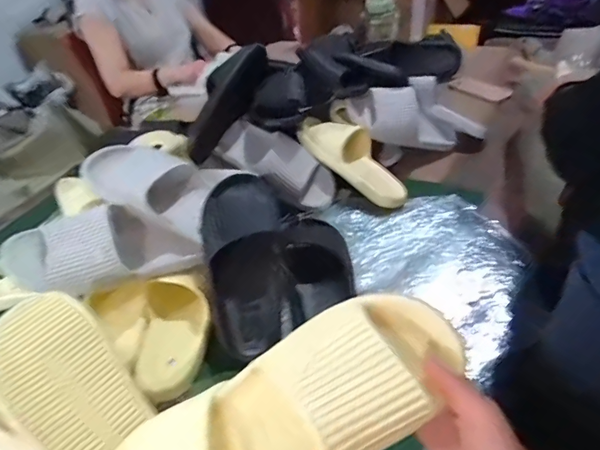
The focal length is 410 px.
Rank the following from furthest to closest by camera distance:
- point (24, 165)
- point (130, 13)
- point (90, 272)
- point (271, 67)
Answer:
point (130, 13) > point (24, 165) > point (271, 67) > point (90, 272)

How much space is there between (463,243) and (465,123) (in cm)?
38.3

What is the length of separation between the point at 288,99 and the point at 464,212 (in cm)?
36.5

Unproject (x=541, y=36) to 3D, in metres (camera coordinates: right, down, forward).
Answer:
(1.339, -1.040, 2.201)

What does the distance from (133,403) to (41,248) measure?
10.07 inches

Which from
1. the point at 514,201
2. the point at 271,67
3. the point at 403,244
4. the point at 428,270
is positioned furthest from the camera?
the point at 271,67

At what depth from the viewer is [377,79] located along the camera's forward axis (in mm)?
822

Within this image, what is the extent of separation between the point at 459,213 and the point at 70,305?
0.577 meters

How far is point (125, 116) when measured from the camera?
147.9 cm

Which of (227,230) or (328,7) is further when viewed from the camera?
(328,7)

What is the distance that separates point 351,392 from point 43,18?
2743 millimetres

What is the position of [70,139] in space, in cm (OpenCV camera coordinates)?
(-72.2, -26.9, 131.9)

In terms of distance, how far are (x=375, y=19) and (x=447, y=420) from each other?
1.181 m

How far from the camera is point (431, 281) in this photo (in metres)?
0.581

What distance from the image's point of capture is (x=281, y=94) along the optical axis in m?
0.720

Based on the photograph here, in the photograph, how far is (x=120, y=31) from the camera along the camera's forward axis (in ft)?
4.353

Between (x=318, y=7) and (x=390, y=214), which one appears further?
(x=318, y=7)

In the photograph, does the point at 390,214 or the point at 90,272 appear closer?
the point at 90,272

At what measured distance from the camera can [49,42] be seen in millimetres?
2351

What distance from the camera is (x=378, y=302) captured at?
327mm

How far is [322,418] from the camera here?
25.9cm

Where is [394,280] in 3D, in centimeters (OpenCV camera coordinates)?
(14.1, 8.1, 59.6)

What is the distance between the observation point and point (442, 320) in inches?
12.29
